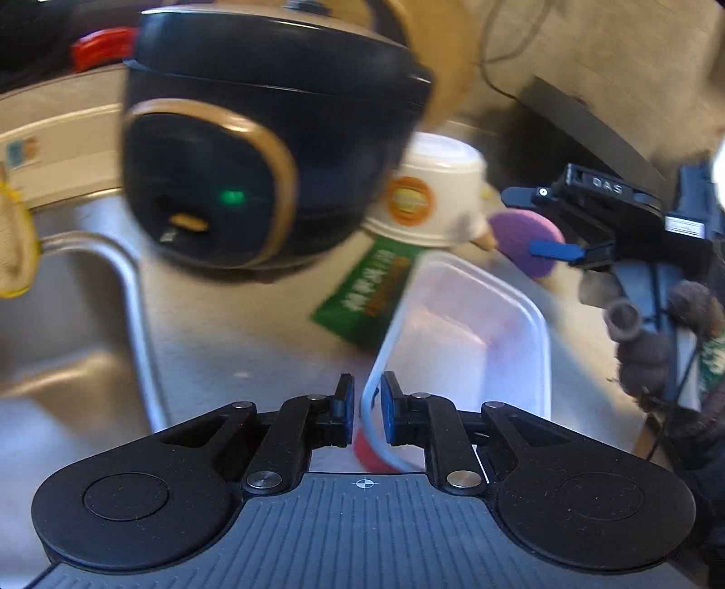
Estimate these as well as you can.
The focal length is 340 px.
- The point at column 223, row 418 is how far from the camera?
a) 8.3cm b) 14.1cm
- a)
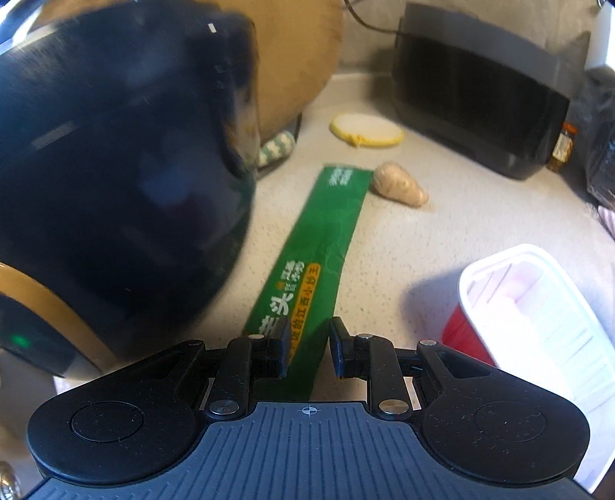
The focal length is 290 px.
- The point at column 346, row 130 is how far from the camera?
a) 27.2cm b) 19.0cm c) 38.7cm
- c)
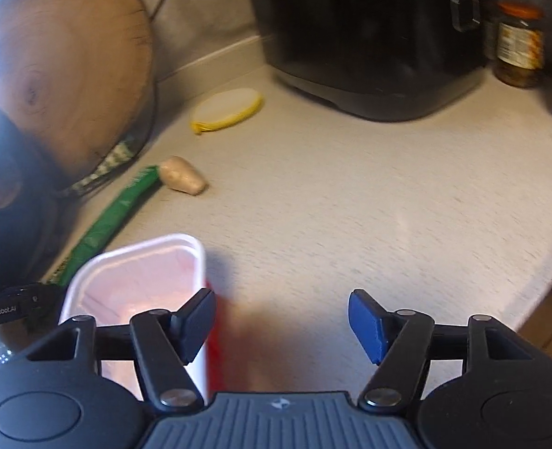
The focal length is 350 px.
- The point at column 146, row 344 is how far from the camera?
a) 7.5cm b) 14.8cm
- a)
